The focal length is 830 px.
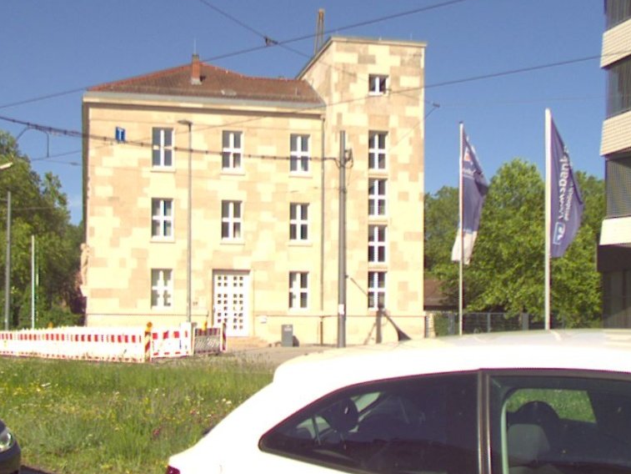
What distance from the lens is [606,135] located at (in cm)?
3683

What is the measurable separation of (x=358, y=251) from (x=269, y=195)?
537 cm

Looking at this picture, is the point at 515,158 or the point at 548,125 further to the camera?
the point at 515,158

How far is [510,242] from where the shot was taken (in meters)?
67.1

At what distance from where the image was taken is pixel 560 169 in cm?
2414

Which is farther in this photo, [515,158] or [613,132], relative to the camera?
[515,158]

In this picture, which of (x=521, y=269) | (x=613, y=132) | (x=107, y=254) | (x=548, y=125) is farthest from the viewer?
(x=521, y=269)

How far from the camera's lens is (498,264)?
68690 millimetres

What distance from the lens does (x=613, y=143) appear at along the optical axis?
36360 millimetres

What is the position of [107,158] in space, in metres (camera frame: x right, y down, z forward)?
(-10.49, -3.84, 41.32)

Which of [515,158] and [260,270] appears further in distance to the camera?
[515,158]

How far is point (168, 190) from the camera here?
42043 mm

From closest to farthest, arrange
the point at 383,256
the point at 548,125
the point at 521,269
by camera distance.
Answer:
the point at 548,125, the point at 383,256, the point at 521,269

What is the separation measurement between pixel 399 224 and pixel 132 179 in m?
13.8

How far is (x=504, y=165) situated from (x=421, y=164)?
30155 millimetres

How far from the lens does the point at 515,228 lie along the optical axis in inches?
2659

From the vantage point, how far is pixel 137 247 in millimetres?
41303

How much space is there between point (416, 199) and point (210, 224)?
10.7m

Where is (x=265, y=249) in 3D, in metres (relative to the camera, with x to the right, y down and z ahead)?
(-2.67, 0.65, 43.14)

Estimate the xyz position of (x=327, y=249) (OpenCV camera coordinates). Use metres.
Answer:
(0.49, 0.64, 43.31)

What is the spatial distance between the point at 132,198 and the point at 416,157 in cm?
1475

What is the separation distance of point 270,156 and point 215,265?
6286 mm

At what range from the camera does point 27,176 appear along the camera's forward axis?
6671cm
